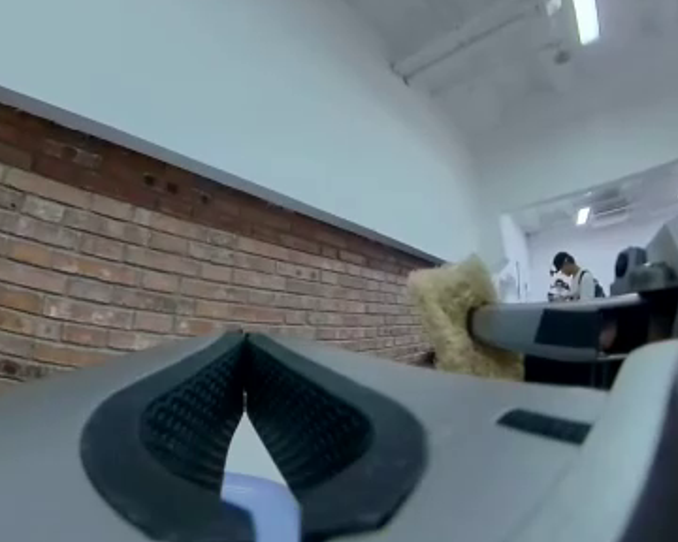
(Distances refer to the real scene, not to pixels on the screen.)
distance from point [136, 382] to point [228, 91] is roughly 0.990 m
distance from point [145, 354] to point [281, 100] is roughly 1.132 m
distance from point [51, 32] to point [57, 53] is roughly 0.079 m
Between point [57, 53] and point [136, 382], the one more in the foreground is point [136, 382].
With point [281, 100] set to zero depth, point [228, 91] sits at -0.197 m.
